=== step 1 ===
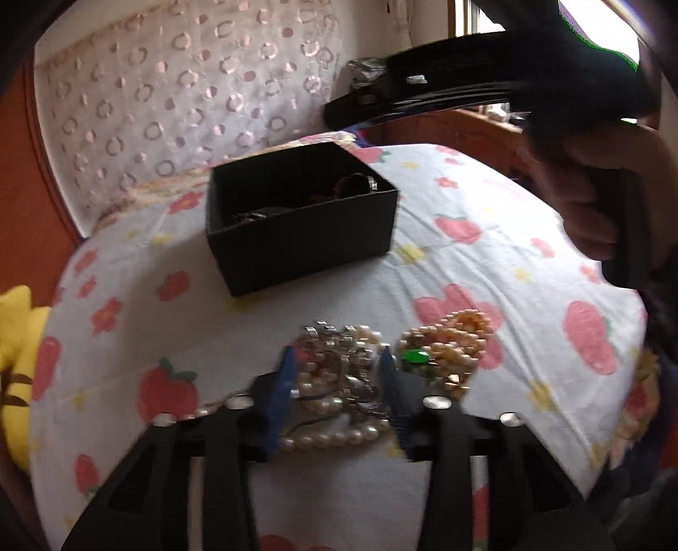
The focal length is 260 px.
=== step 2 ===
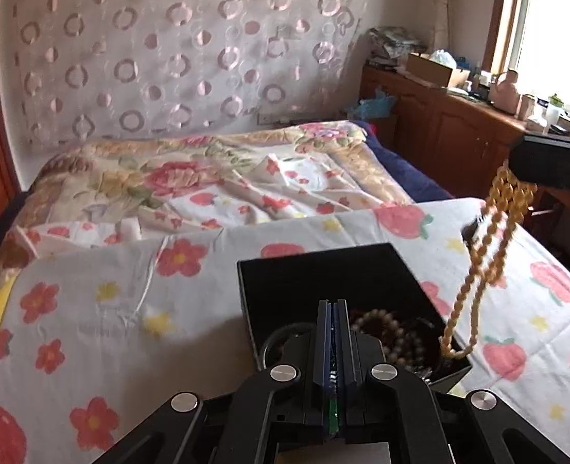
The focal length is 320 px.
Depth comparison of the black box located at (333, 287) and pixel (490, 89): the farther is pixel (490, 89).
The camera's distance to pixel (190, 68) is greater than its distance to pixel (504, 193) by 156.5 cm.
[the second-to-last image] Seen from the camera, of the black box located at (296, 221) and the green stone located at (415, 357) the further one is the black box.
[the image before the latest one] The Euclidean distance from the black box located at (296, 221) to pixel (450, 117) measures 154.5 cm.
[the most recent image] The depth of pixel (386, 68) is 186.6 cm.
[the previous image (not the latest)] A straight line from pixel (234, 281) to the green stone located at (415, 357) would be 12.1 cm long.
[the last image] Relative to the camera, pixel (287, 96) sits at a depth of 197.1 cm.
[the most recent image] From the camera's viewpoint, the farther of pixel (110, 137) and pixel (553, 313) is pixel (110, 137).
